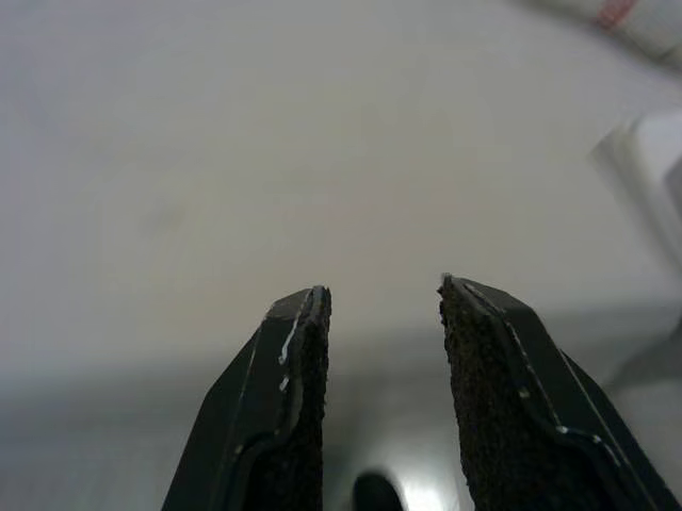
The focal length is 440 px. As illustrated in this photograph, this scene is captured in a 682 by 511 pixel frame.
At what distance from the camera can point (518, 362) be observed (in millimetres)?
67

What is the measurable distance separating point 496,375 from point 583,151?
0.960ft

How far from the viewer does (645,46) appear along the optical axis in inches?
13.40

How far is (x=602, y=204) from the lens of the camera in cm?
28.6

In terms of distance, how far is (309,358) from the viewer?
0.256 feet

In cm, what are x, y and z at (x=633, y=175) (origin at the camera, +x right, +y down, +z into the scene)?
(19.8, -5.9, 28.4)

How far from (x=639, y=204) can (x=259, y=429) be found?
311mm

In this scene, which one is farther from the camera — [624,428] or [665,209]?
[665,209]

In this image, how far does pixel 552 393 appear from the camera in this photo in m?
0.062

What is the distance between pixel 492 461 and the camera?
0.240 feet

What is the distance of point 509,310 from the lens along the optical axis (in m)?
0.076

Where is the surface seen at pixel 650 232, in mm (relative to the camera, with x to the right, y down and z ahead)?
(203, -20, 276)

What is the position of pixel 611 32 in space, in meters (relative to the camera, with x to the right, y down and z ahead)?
(0.227, -0.192, 0.350)

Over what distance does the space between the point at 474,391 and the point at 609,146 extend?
293 millimetres

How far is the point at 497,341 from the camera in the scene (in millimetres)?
71

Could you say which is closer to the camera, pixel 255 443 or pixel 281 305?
pixel 255 443

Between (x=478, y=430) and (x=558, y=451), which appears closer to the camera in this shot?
(x=558, y=451)

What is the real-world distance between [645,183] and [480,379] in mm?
275

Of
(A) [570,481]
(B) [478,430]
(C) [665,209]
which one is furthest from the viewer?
(C) [665,209]

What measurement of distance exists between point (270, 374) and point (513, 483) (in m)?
0.042

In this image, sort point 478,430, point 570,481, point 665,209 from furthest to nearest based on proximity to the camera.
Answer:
point 665,209 → point 478,430 → point 570,481

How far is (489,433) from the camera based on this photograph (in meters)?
0.074

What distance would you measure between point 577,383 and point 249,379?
0.163 ft
